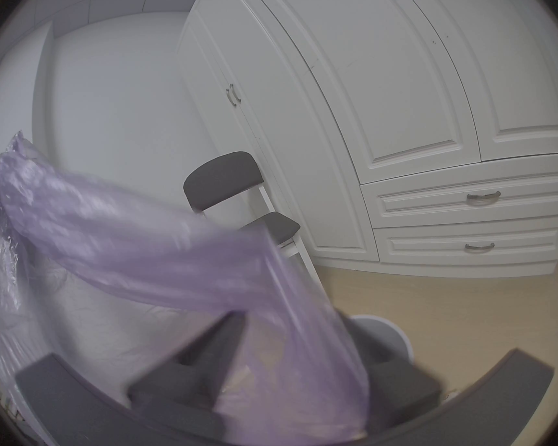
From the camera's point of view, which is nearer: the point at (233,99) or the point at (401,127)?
the point at (401,127)
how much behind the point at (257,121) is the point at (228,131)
16cm
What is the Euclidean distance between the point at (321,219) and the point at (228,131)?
71cm
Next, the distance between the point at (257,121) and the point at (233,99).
19cm
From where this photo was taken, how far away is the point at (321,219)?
77cm
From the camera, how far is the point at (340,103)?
45cm
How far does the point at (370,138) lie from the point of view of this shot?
45cm
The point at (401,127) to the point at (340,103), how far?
20cm
